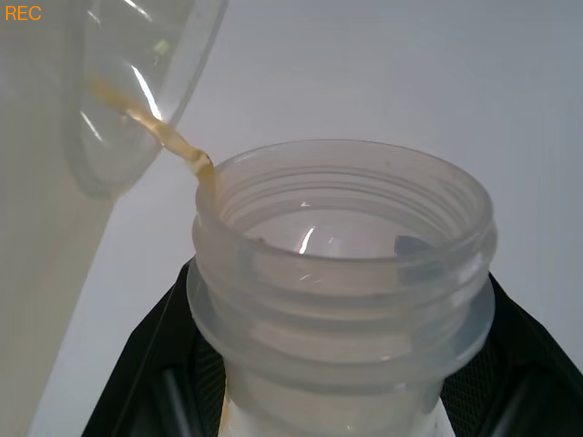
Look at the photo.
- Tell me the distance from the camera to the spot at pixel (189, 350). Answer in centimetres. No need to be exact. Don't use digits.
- six centimetres
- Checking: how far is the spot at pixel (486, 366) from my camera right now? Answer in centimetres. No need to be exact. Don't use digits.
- seven centimetres
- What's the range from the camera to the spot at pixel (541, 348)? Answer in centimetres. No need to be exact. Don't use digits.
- six centimetres
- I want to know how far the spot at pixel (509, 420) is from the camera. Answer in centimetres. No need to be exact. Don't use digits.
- six centimetres
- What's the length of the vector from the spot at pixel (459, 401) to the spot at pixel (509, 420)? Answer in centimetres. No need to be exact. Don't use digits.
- one centimetre
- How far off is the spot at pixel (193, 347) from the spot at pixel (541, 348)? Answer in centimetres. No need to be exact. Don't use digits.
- six centimetres
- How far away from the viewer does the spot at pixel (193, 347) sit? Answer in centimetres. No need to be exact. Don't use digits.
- six centimetres
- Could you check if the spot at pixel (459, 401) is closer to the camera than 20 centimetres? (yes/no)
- yes
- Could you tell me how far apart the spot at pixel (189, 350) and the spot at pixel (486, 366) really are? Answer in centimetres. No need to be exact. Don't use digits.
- six centimetres
